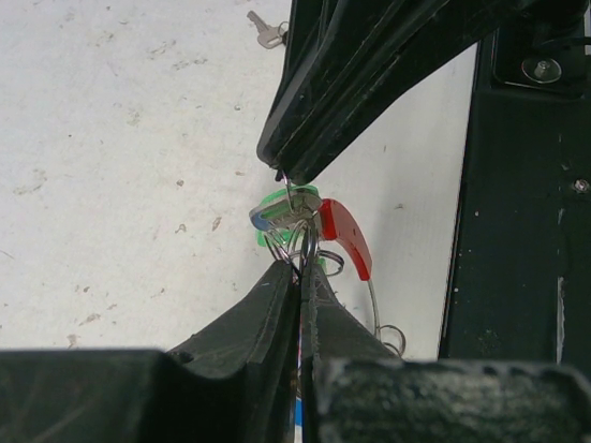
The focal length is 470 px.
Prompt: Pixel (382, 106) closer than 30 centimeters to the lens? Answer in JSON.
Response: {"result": true}

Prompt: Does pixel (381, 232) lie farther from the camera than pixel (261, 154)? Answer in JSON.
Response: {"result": true}

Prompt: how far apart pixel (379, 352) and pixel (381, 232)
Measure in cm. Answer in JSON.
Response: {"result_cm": 23.3}

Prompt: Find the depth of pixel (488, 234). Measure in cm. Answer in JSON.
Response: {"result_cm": 29.9}

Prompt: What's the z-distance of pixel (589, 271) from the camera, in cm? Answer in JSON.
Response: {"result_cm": 28.0}

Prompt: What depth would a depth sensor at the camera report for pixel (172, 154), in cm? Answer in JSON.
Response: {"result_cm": 35.0}

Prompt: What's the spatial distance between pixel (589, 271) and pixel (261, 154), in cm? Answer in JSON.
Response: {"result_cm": 24.4}

